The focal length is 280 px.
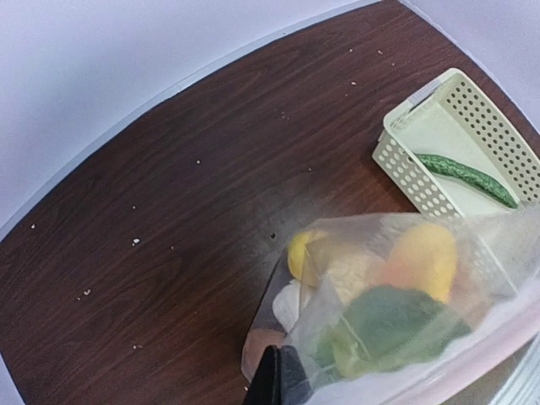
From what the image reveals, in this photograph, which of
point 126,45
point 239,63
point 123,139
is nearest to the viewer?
point 126,45

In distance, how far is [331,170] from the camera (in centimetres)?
38.1

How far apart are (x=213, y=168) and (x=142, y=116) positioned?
16.4 cm

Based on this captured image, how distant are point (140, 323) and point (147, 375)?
70 mm

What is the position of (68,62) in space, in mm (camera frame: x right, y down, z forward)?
(-271, -193, 266)

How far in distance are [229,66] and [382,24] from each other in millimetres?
341

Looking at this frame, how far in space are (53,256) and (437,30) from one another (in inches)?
34.52

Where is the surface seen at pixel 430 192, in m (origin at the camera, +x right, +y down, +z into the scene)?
(0.187, -0.023, 0.311)

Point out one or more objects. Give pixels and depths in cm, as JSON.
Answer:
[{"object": "basket", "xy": [404, 160], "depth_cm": 31.9}]

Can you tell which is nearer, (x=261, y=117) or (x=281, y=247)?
(x=281, y=247)

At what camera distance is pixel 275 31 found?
46.7cm

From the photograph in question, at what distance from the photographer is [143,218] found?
358mm

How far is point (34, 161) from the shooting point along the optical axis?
0.33 metres

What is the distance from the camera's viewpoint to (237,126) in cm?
39.9

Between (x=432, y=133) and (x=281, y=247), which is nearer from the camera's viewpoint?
(x=281, y=247)

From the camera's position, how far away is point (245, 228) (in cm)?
35.7

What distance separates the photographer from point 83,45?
0.863 feet

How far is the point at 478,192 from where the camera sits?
0.37 metres
